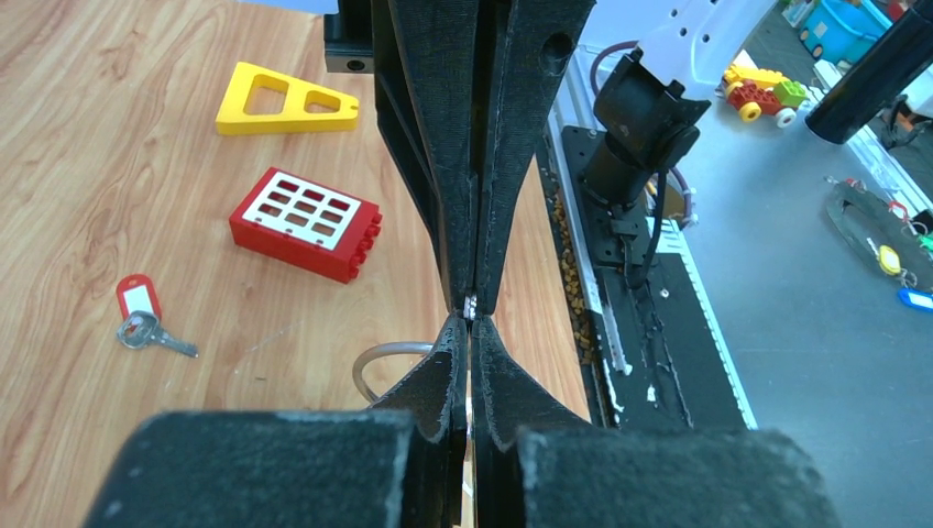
If y coordinates were measured upward from the bottom edge of the photo, which of the key at pixel (141,332) or the red block at pixel (306,224) would have the larger y?
=> the red block
With the camera looking straight north, which compass direction, west or east, leads from the red block at pixel (306,224) toward the key at pixel (141,332)?
=> west
Which side of the frame, right or left, would you cut away to lose the red tag at pixel (138,299) while keeping the red block at pixel (306,224)?
=> left
Turning the image 90 degrees clockwise, in which half would the red tag at pixel (138,299) land, bottom or top?
=> top
